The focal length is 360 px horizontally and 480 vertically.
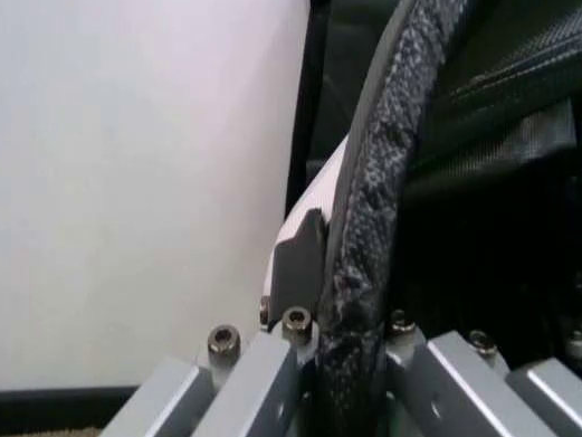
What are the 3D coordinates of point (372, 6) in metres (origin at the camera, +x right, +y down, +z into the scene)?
(0.074, -0.145, 0.334)

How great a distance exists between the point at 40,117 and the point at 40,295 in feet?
0.494

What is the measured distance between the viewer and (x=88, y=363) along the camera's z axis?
437 millimetres

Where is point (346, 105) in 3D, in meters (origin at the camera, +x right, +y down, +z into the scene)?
(0.055, -0.083, 0.358)

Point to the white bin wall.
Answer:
(316, 196)

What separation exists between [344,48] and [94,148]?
0.254 m

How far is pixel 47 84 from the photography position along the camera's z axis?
0.335m

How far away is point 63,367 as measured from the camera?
43.1cm

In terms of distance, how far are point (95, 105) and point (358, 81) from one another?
0.828 ft

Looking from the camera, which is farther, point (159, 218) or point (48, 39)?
point (159, 218)

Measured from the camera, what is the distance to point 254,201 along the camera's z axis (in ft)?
1.367

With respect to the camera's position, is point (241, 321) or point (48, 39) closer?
point (48, 39)

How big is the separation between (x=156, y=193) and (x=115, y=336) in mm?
149

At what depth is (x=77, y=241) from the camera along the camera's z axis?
38.6 cm

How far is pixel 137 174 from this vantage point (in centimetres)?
37.9

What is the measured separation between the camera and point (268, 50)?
368 millimetres

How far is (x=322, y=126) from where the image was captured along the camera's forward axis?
361mm
